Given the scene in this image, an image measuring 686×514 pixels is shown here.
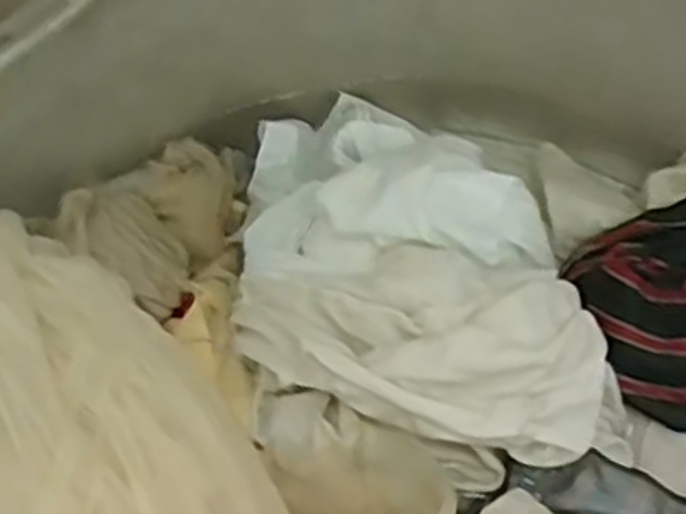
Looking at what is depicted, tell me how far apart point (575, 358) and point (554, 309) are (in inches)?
1.05

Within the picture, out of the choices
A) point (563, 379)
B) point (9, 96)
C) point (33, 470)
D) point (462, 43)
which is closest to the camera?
point (33, 470)

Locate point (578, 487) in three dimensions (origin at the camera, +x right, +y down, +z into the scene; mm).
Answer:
(115, 112, 474)

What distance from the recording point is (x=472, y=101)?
61.3 centimetres

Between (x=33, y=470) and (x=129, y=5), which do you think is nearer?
(x=33, y=470)

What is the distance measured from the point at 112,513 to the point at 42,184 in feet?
0.75

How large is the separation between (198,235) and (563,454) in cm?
23.9

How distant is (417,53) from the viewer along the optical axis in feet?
1.95

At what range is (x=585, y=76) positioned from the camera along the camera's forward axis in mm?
577

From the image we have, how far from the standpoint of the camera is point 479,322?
0.46m

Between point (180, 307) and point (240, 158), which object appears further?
point (240, 158)

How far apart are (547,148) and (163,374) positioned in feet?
0.92

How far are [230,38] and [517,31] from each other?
0.551 feet

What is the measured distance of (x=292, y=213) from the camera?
547 mm

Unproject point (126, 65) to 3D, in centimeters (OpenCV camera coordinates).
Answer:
(-12.1, -10.7, 54.5)

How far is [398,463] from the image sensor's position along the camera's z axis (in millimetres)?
484

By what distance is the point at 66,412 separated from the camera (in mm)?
411

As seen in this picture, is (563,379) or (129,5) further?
(129,5)

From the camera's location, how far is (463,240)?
498 mm

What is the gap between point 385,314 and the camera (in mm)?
477

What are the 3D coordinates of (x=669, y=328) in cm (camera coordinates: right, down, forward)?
(16.3, 3.6, 48.7)

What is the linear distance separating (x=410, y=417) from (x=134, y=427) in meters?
0.13

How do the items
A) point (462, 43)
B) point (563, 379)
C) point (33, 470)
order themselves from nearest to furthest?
point (33, 470) → point (563, 379) → point (462, 43)
